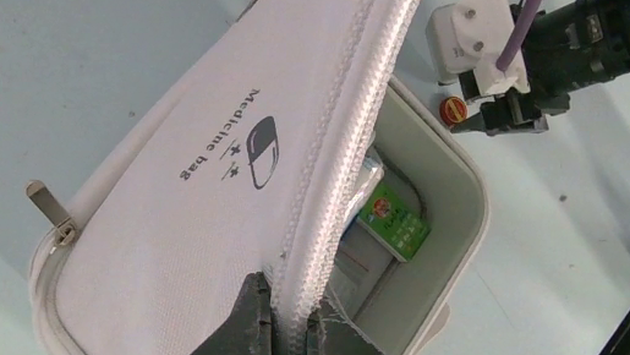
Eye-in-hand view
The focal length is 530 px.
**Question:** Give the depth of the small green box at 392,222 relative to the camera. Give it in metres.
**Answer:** approximately 0.419 metres

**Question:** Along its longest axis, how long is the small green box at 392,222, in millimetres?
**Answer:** approximately 57 millimetres

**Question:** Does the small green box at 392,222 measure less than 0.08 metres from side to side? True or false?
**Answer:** true

